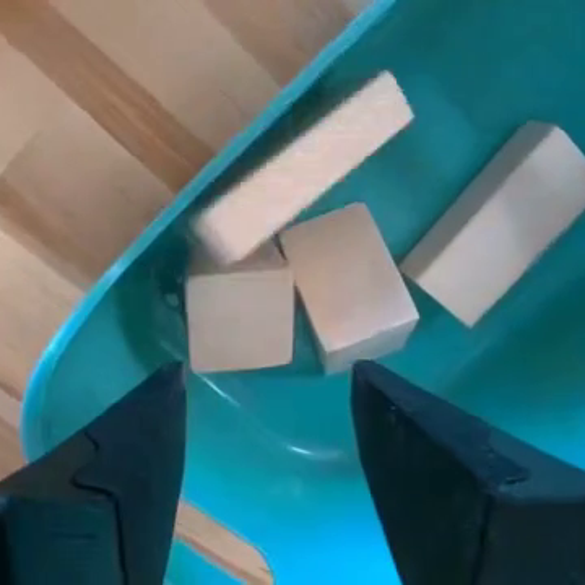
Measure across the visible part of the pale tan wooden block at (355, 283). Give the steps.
Physical size ~ 3.0 cm
Endpoints: (304, 303), (397, 268)
Apparent size = sqrt((397 - 304)**2 + (303 - 268)**2) = 99 px
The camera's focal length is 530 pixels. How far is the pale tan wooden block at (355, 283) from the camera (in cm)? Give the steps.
Distance = focal length * physical size / apparent size = 530 * 3.0 / 99 = 16.1 cm
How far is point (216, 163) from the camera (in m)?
0.109
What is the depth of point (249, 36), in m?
0.150
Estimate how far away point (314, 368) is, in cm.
19.0
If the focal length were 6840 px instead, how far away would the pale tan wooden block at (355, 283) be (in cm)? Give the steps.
Distance = focal length * physical size / apparent size = 6840 * 3.0 / 99 = 207.3 cm
